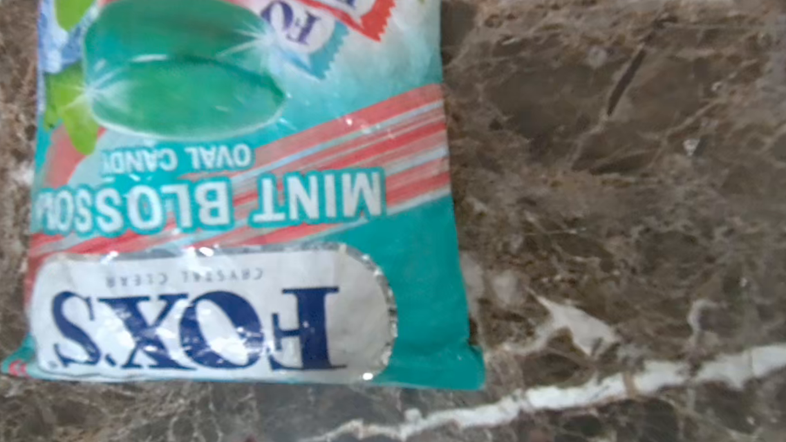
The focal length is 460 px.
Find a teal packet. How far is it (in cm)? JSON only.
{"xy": [240, 113], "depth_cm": 10.6}
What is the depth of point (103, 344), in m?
0.12
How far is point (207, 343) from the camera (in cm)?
11.1
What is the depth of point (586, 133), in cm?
12.0
